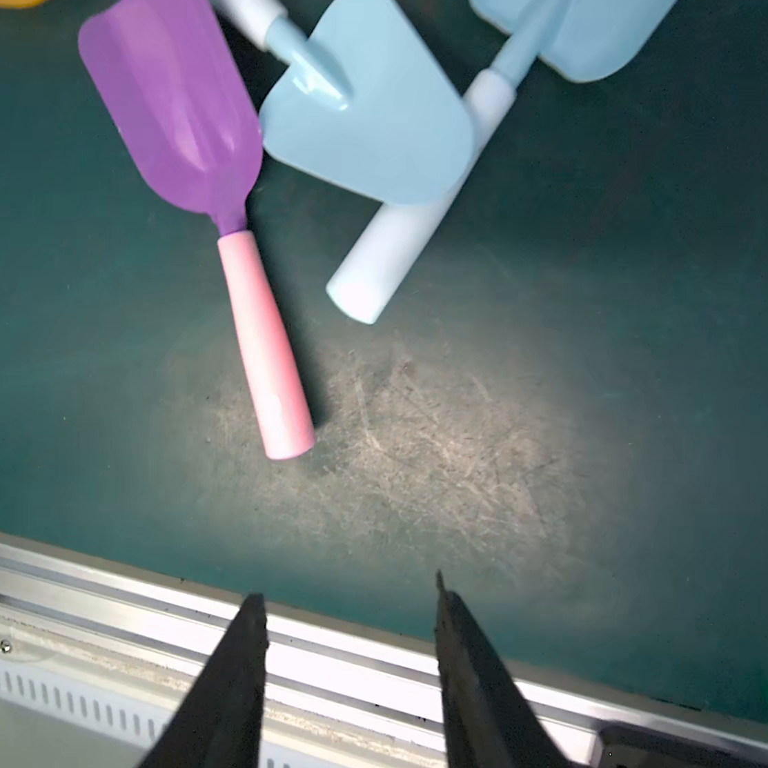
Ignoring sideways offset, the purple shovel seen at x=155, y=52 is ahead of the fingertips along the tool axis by 0.172 m.
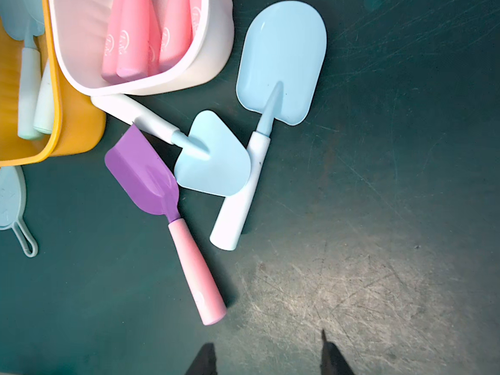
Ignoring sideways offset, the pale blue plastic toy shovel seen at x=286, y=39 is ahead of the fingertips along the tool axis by 0.205 m.
